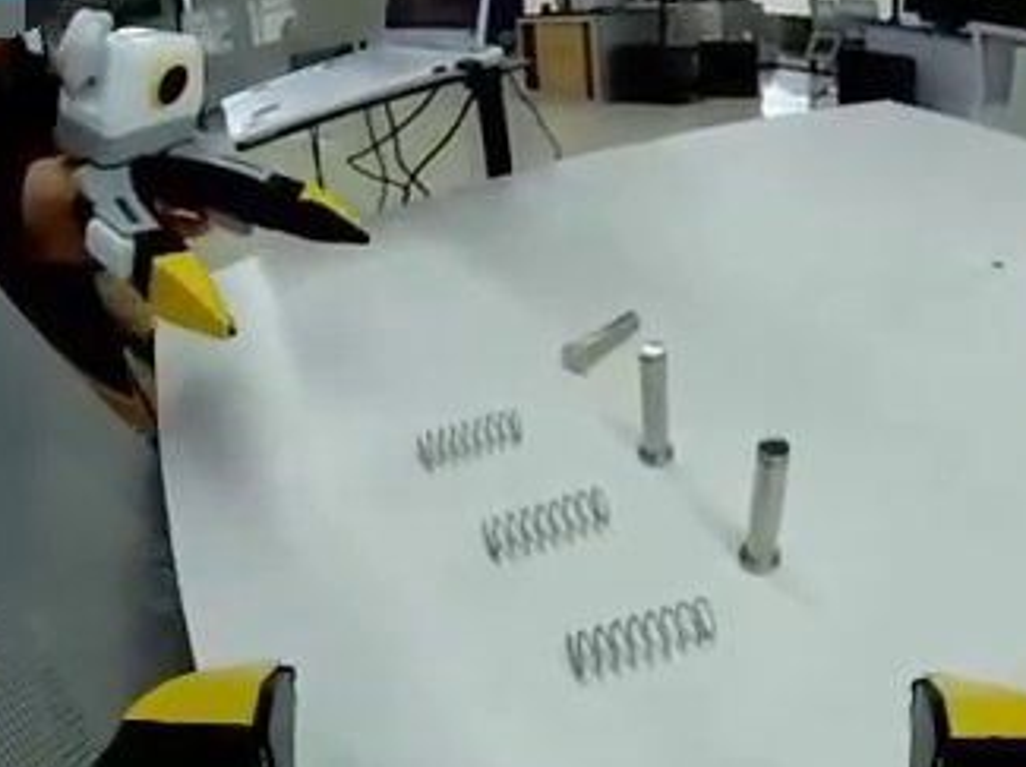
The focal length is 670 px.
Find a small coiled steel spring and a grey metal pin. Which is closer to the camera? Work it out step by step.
Small coiled steel spring: pixel (453, 443), depth ≈ 33.1 cm
Grey metal pin: pixel (768, 487), depth ≈ 22.6 cm
Compare the depths: 22.6 < 33.1
Closer to the camera: grey metal pin
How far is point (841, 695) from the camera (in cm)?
19.8
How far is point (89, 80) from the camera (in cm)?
23.2
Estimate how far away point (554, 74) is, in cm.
473.7
